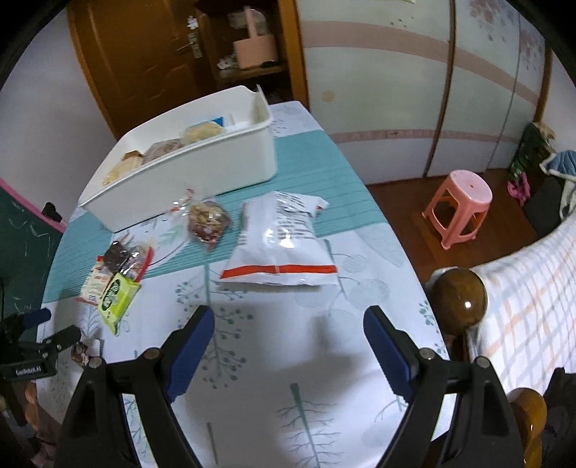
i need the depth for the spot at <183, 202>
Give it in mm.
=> 268
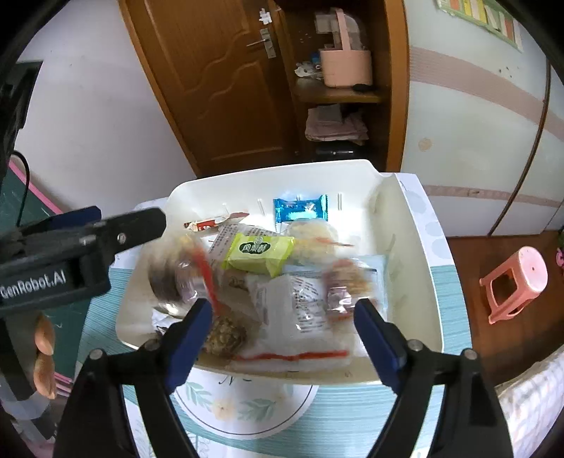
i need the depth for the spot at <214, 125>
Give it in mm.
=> 1218
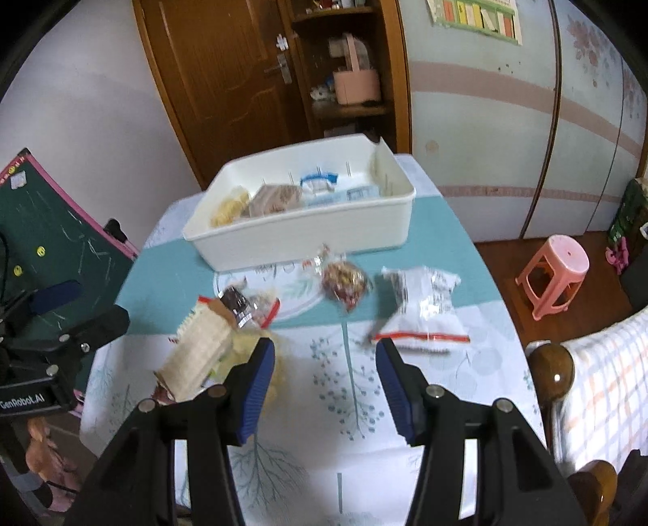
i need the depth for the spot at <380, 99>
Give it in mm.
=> 769
